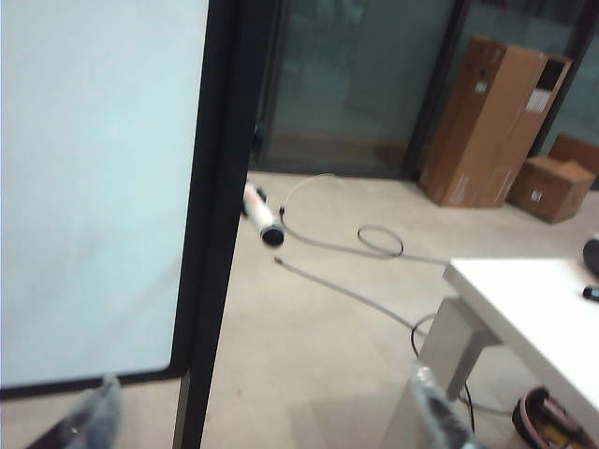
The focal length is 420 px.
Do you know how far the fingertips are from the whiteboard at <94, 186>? ~23.6 cm
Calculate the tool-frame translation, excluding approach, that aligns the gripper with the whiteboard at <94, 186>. left by 13.4 cm; down by 4.6 cm
